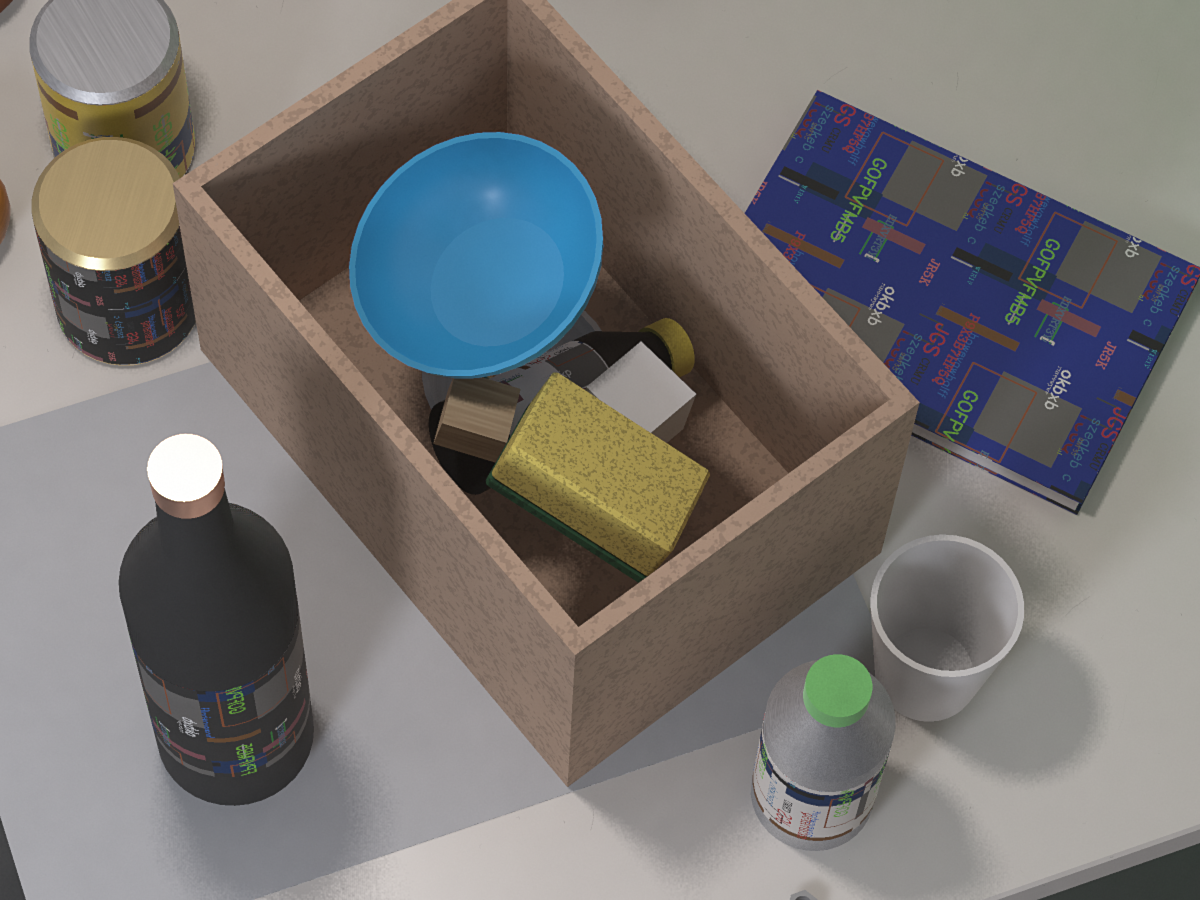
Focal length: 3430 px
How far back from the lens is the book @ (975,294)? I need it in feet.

The camera is separated from the book @ (975,294) by 5.8 feet.

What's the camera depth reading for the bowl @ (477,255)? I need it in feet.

The picture puts the bowl @ (477,255) at a depth of 5.4 feet.

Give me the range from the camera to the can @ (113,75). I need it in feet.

The can @ (113,75) lies at roughly 5.5 feet from the camera.

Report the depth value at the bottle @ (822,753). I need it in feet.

From the viewpoint of this photo, the bottle @ (822,753) is 5.1 feet away.

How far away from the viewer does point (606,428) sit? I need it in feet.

From the lens, point (606,428) is about 5.2 feet away.

